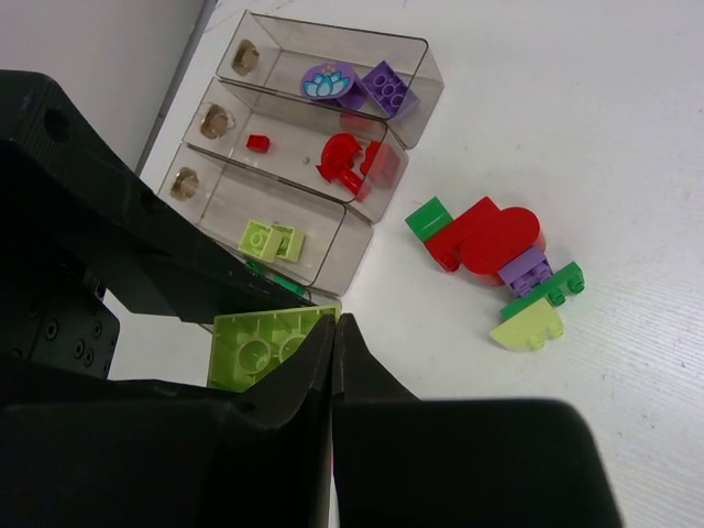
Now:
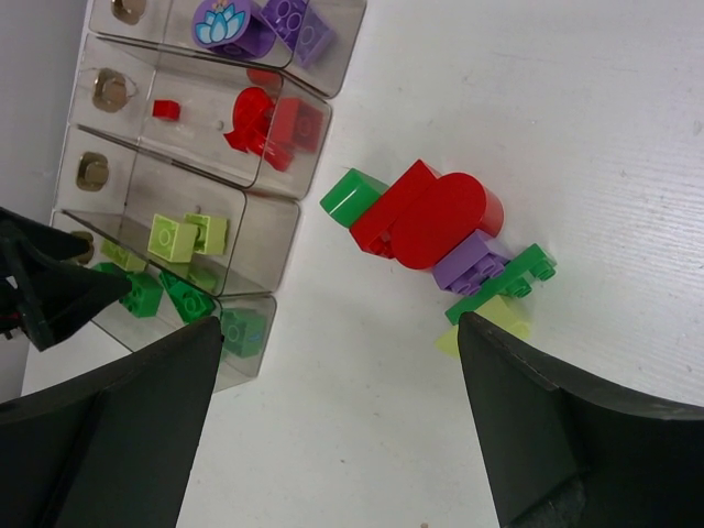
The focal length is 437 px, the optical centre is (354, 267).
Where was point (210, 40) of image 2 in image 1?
[316, 94]
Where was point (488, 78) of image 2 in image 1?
[536, 148]
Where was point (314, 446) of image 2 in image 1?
hidden
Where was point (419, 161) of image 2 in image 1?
[486, 197]
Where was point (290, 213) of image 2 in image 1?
[365, 233]
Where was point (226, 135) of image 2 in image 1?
[317, 167]
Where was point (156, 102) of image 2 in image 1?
[251, 136]
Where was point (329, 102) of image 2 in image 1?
[407, 152]
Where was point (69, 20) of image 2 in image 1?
[165, 66]
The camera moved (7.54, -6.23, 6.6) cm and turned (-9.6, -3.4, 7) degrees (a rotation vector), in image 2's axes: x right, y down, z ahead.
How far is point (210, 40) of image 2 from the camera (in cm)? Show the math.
Match in image 1: (316, 94)
Lens distortion: small
With the camera's turn undone = (316, 94) rotated by (9.6, 3.4, -7) degrees = (313, 9)
Disparity in x = 313 - 210 = 103 px
Pixels from centre = 313 - 354 = -41 px
Depth = (focal length × move right - pixels from centre × move ahead) / disparity = (437 × 7.54 - (-41) × 6.6) / 103 = (3294.98 - (-270.6)) / 103 = 3565.58 / 103 = 34.6 cm
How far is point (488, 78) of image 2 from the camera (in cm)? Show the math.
Match in image 1: (536, 148)
Lens distortion: small
With the camera's turn undone = (536, 148) rotated by (9.6, 3.4, -7) degrees = (559, 35)
Disparity in x = 559 - 488 = 71 px
Pixels from centre = 559 - 354 = 205 px
Depth = (focal length × move right - pixels from centre × move ahead) / disparity = (437 × 7.54 - 205 × 6.6) / 71 = (3294.98 - 1353) / 71 = 1941.98 / 71 = 27.4 cm
